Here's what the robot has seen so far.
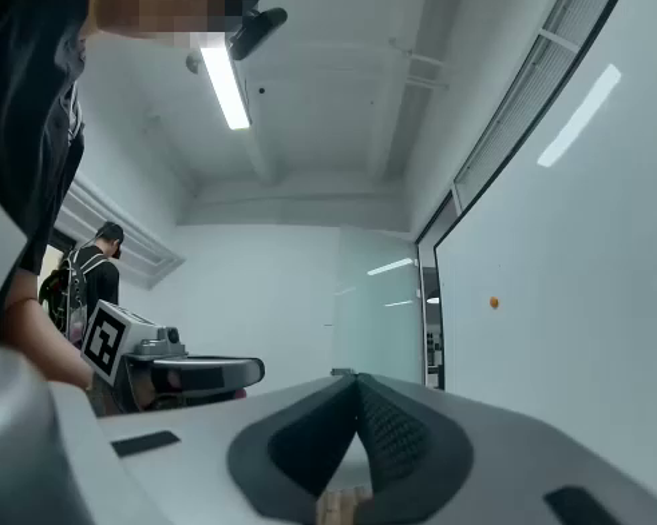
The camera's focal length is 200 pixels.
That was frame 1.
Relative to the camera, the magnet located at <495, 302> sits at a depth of 46cm.
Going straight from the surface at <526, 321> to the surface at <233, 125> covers 213cm.
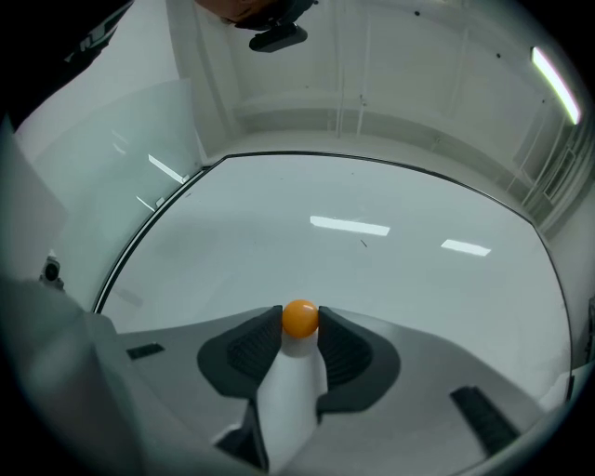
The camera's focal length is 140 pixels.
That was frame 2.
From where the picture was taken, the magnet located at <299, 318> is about 10cm away.
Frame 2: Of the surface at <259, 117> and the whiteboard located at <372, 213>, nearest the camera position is the whiteboard located at <372, 213>.
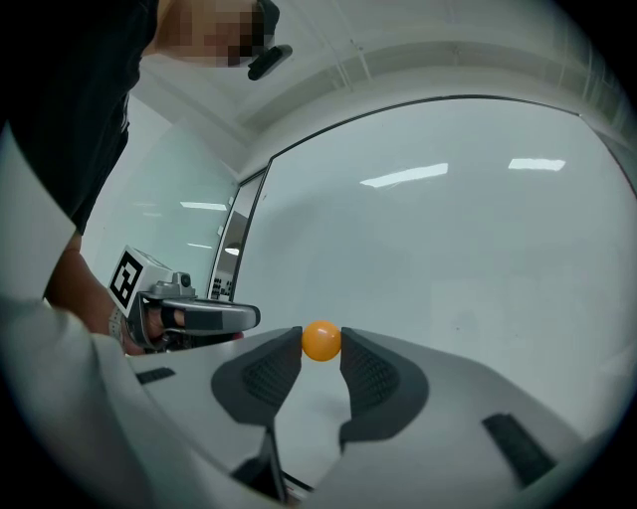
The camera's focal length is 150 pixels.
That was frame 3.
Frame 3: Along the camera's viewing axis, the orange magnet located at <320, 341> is 10cm out.
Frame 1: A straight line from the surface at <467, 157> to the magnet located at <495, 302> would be 108cm long.
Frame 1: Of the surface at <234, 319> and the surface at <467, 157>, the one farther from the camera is the surface at <234, 319>.
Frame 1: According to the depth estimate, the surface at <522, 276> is 36cm from the camera.
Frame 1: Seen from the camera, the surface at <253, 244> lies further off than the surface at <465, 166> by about 119cm.
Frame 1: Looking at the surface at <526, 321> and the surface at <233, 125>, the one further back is the surface at <233, 125>.
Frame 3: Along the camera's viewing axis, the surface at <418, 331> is 15cm out.
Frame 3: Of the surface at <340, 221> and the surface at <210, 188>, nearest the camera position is the surface at <340, 221>.
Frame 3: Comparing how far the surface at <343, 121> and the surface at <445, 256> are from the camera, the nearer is the surface at <445, 256>.
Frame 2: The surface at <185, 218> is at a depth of 23cm.
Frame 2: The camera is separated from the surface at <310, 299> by 13cm.
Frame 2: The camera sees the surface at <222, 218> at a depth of 21cm.
